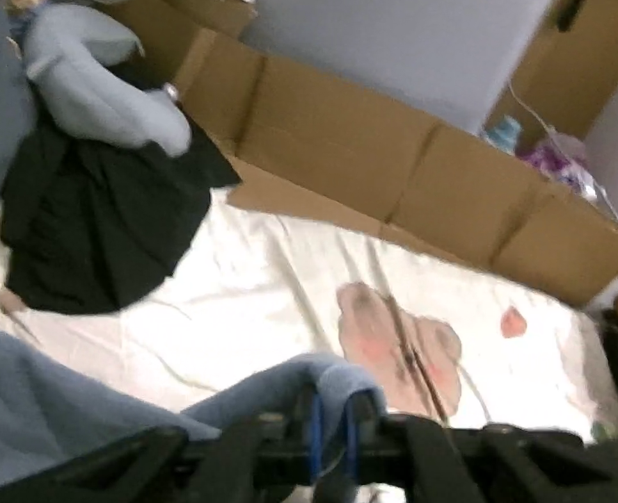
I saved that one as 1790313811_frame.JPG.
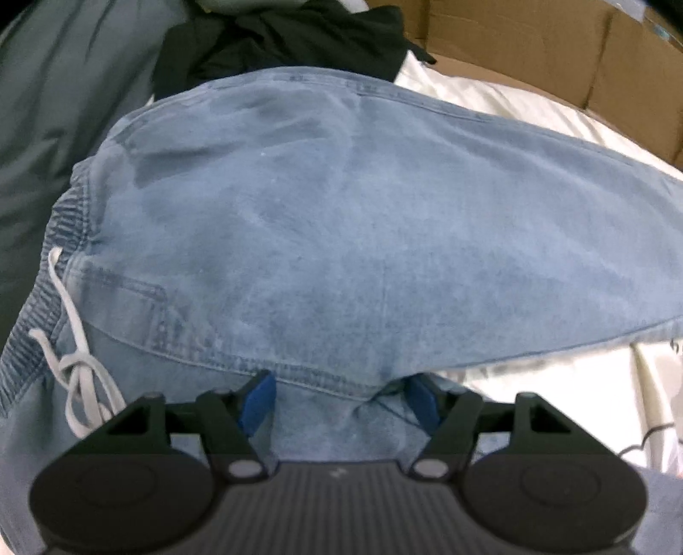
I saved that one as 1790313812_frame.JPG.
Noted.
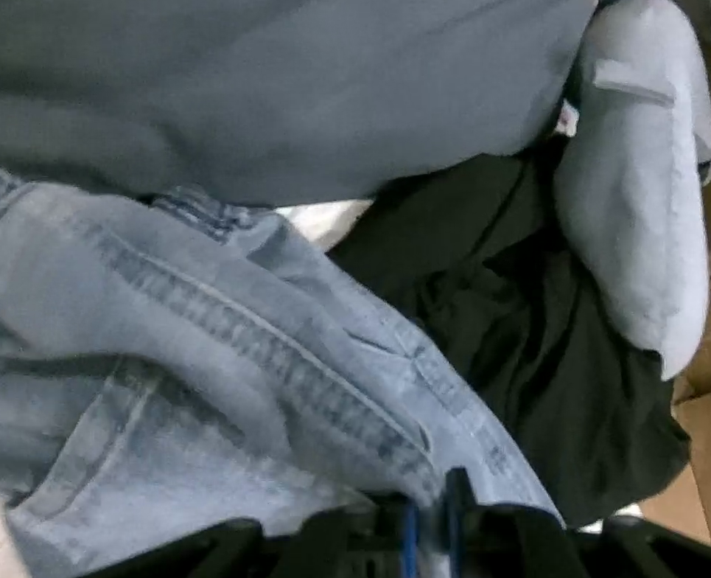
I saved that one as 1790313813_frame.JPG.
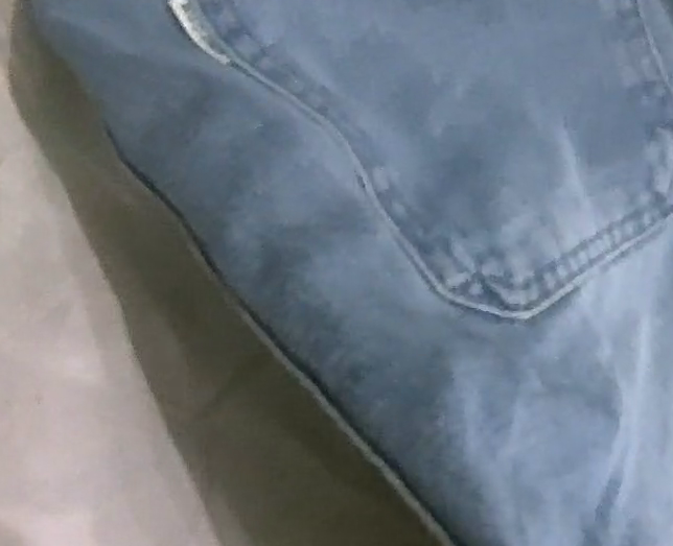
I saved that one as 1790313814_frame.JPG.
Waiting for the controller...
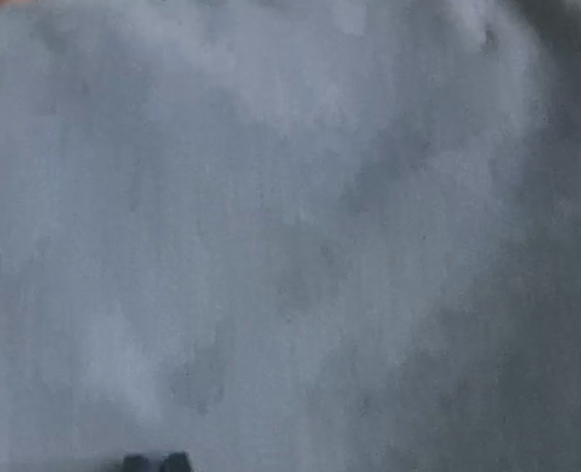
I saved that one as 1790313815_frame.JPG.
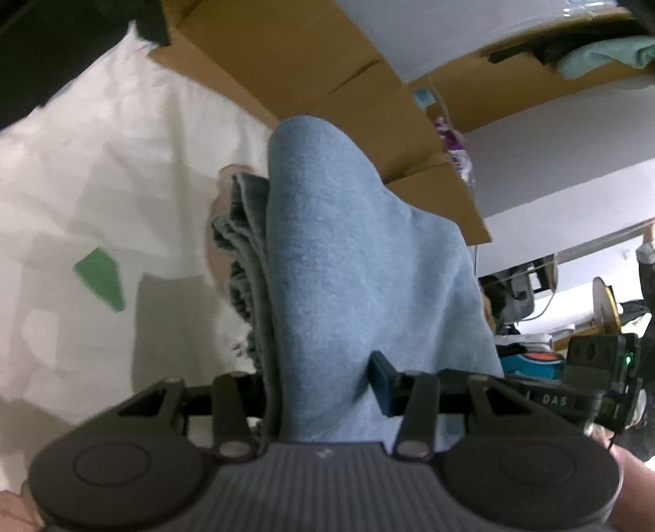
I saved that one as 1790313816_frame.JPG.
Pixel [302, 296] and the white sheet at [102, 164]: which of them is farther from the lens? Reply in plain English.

The white sheet at [102, 164], I'd say.

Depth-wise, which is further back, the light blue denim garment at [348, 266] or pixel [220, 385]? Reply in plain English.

The light blue denim garment at [348, 266] sits farther back.

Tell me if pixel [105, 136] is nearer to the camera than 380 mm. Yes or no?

Yes.

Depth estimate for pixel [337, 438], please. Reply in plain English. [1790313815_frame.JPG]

Roughly 172 mm.

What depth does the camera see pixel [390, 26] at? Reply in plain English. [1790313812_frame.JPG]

248 mm from the camera.

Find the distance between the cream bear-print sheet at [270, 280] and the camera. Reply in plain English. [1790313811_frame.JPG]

Roughly 685 mm from the viewpoint.

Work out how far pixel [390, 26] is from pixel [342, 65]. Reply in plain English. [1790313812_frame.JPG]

That's roughly 76 mm.

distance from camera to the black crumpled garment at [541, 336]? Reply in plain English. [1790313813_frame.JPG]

Estimated at 321 mm.

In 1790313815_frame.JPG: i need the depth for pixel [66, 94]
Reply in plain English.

Looks like 189 mm.

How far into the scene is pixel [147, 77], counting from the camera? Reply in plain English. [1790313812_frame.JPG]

245 mm or so.

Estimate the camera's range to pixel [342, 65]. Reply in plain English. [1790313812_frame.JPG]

Somewhere near 262 mm.

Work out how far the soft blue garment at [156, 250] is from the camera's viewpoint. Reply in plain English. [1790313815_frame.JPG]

It's 178 mm away.

